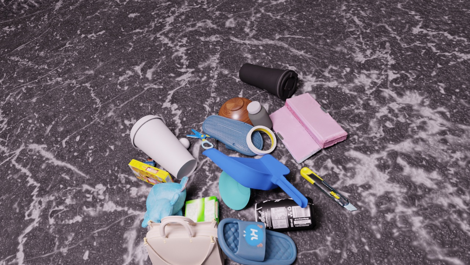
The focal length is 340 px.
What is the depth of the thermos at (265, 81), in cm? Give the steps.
Edges: (242, 65), (296, 89)
True span across the line of sight ≈ 21.5 cm
Span in pixels = √((296 - 242)² + (89 - 65)²) = 59 px
Distance = focal length · true span / span in pixels = 340 · 21.5 / 59 = 123.9 cm
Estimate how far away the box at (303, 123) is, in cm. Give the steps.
Edges: (286, 99), (323, 148)
True span across the line of sight ≈ 19.5 cm
Span in pixels = √((323 - 286)² + (148 - 99)²) = 61 px
Distance = focal length · true span / span in pixels = 340 · 19.5 / 61 = 108.7 cm
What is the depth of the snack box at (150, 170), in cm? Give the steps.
Edges: (128, 165), (173, 182)
True span across the line of sight ≈ 14.9 cm
Span in pixels = √((173 - 128)² + (182 - 165)²) = 48 px
Distance = focal length · true span / span in pixels = 340 · 14.9 / 48 = 105.5 cm
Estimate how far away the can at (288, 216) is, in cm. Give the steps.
Edges: (255, 217), (314, 212)
True span across the line of sight ≈ 15.2 cm
Span in pixels = √((314 - 255)² + (217 - 212)²) = 59 px
Distance = focal length · true span / span in pixels = 340 · 15.2 / 59 = 87.6 cm
